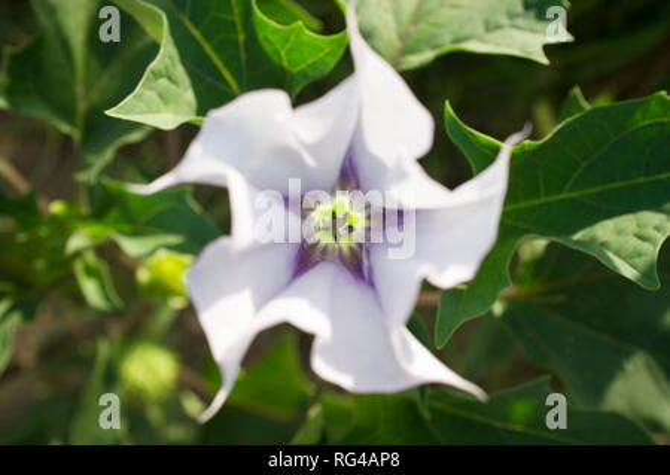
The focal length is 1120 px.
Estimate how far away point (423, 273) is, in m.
0.20
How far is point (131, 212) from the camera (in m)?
0.26
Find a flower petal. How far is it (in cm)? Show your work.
Location: (270, 142)
Opposite edges: (136, 186), (355, 121)
Span in pixels = √((355 - 136)² + (186 - 121)²) = 228 px
True span ≈ 4.2 cm
Distance from the camera = focal length × true span / span in pixels = 1120 × 4.2 / 228 = 20.6 cm
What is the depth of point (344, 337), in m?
0.21
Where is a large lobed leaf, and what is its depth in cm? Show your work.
Location: (483, 420)
Opposite edges: (355, 417), (646, 435)
Span in pixels = √((646 - 355)² + (435 - 417)²) = 292 px
True span ≈ 7.0 cm
Distance from the camera = focal length × true span / span in pixels = 1120 × 7.0 / 292 = 26.8 cm
